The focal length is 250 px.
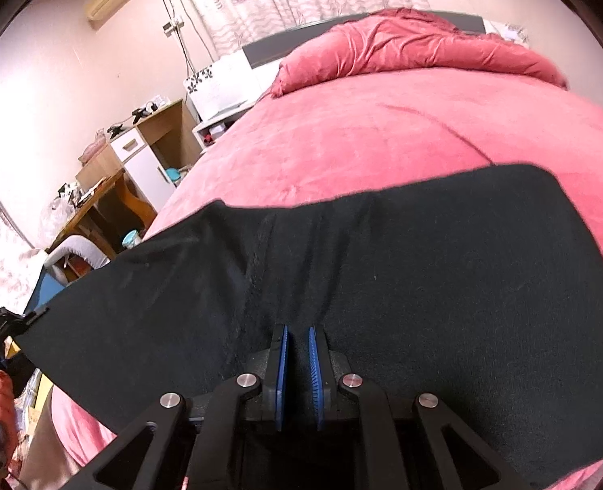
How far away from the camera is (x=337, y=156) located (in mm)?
306

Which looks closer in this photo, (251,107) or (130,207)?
(130,207)

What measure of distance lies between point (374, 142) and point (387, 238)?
207 mm

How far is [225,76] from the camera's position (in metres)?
1.493

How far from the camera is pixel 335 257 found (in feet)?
0.491

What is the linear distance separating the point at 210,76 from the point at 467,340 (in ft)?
6.856

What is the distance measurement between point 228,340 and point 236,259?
0.063 metres

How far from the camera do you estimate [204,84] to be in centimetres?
153.7

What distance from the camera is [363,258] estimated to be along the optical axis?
5.66 inches

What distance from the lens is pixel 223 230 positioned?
20.4 cm

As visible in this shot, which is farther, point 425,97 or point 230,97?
point 230,97

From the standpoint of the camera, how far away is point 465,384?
78 mm

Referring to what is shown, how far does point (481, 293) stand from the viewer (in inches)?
4.14

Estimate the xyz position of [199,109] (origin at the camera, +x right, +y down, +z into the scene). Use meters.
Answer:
(-0.815, -1.126, 1.688)

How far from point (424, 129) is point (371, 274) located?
0.273 metres

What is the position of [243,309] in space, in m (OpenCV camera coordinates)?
(-0.035, 0.038, 0.143)

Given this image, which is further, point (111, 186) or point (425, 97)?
point (111, 186)

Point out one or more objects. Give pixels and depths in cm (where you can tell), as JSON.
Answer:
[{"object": "chair", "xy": [78, 242]}, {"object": "pink duvet roll", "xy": [411, 53]}, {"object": "black pants", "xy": [419, 267], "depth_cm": 12.9}, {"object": "pink bed", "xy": [359, 146], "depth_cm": 30.7}]
